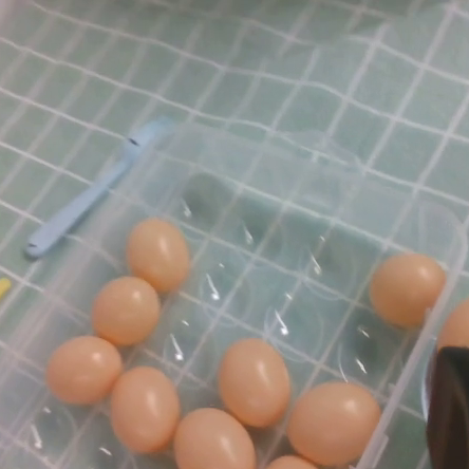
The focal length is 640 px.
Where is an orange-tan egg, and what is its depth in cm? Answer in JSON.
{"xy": [125, 311], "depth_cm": 42.3}
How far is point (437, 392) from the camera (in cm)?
11.6
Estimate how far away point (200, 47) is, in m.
0.586
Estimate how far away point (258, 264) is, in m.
0.459
